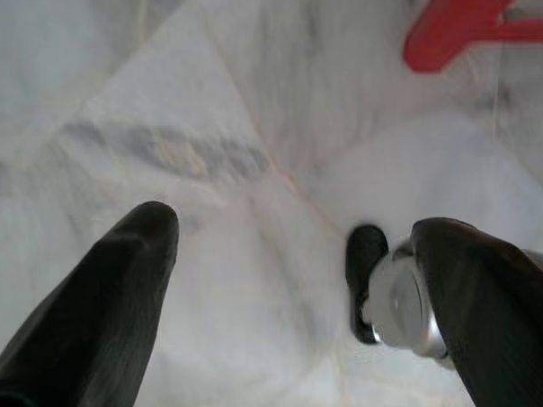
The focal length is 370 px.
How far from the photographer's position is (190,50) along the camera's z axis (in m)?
0.634

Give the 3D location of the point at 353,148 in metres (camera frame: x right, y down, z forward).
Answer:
(0.136, -0.090, 0.607)

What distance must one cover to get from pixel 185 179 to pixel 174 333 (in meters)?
0.271

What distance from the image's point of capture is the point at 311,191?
61.4 centimetres

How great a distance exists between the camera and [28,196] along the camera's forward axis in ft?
2.177

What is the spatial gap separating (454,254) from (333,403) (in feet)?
2.063

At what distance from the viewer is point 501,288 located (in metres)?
0.067

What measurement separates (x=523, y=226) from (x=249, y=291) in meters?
0.460

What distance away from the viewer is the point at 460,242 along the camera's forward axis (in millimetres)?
80

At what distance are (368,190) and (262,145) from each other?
19.2 cm

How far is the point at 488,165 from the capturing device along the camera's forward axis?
1.941 feet

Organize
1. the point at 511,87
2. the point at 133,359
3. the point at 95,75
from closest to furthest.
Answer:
1. the point at 133,359
2. the point at 511,87
3. the point at 95,75

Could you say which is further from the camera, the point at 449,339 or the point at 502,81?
the point at 502,81

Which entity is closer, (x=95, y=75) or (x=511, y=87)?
(x=511, y=87)

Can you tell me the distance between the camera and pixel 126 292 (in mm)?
67

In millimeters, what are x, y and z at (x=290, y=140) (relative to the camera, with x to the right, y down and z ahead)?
(32, -105, 617)

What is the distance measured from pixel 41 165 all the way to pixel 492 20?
73.1 centimetres

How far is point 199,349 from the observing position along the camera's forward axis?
0.635 metres

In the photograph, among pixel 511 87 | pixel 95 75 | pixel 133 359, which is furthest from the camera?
pixel 95 75

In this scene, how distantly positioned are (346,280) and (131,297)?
0.571 m

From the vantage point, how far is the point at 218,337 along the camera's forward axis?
0.632 metres

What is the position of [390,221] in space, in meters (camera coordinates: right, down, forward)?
(0.195, 0.030, 0.602)
